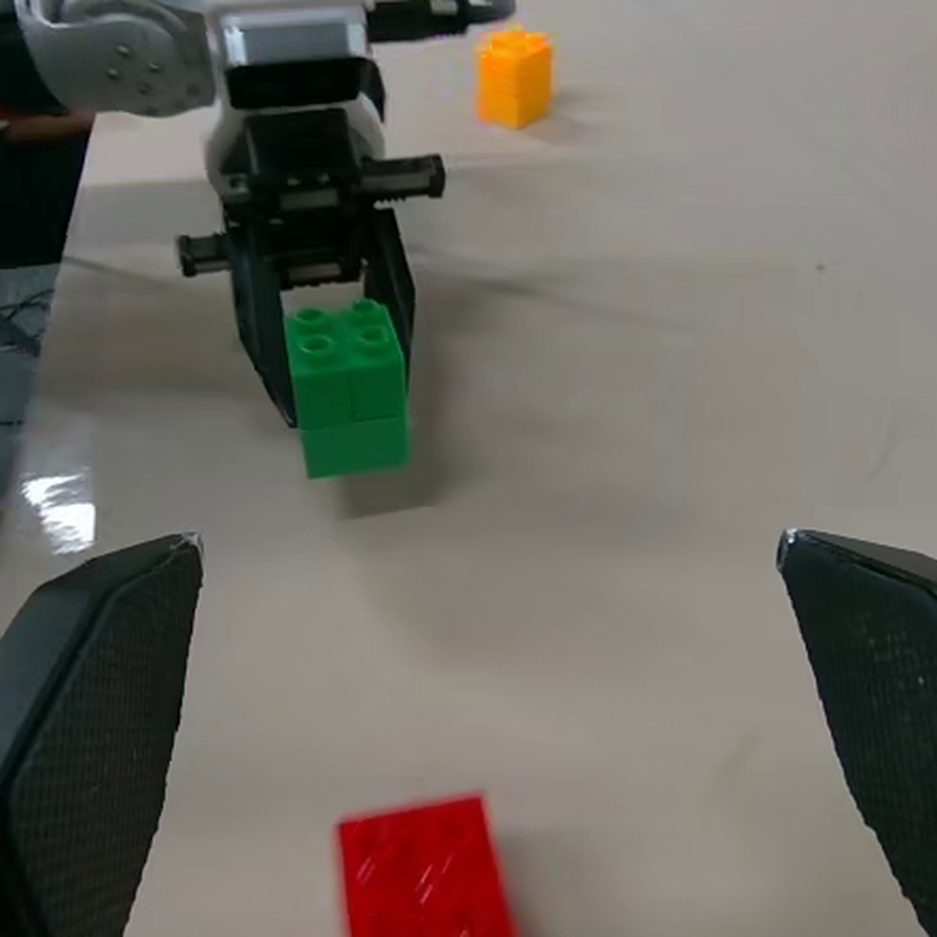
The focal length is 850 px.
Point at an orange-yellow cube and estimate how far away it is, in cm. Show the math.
Pixel: (511, 79)
Endpoints: (515, 24), (515, 128)
Span in pixels = 128 - 24 = 104 px
Real span ~ 5.5 cm
Distance = focal length * real span / span in pixels = 850 * 5.5 / 104 = 45.0 cm
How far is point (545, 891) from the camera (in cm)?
17.8
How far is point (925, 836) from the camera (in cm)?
7.4
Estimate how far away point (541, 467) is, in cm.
27.1
